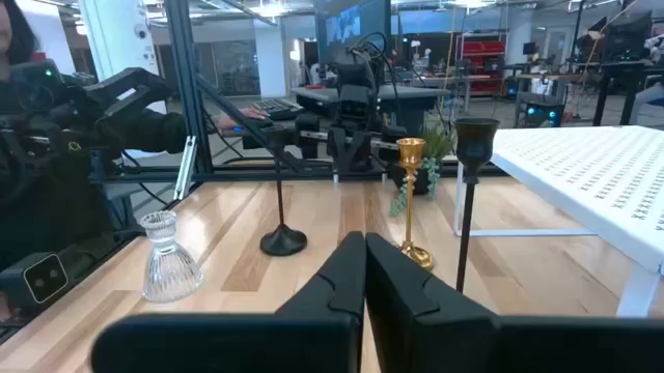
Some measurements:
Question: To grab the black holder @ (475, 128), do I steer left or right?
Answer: right

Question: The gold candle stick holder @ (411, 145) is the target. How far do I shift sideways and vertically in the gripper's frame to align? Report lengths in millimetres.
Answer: 73 mm right, 31 mm down

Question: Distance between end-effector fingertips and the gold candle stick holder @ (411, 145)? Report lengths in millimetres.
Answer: about 282 mm

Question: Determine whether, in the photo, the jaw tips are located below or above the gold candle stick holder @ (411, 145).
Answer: below

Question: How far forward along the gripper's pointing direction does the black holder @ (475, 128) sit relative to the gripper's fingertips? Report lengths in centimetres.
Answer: about 12.8 cm

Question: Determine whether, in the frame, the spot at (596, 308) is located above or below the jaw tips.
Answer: below

